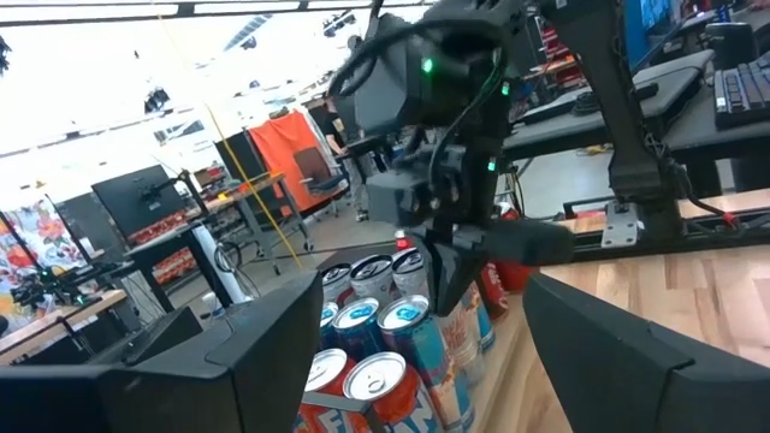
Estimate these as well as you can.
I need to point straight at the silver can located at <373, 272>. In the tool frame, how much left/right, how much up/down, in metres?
The sideways and vertical offset from the gripper's axis to the silver can located at <373, 272> is 0.028 metres left and 0.147 metres down.

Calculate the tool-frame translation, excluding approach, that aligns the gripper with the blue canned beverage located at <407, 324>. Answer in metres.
To center the blue canned beverage located at <407, 324> on the tool axis, the gripper moves 0.006 metres right and 0.149 metres down.

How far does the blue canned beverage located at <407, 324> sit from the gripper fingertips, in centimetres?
The blue canned beverage located at <407, 324> is 24.6 centimetres away.

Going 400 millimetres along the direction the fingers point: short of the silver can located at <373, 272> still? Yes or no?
No.

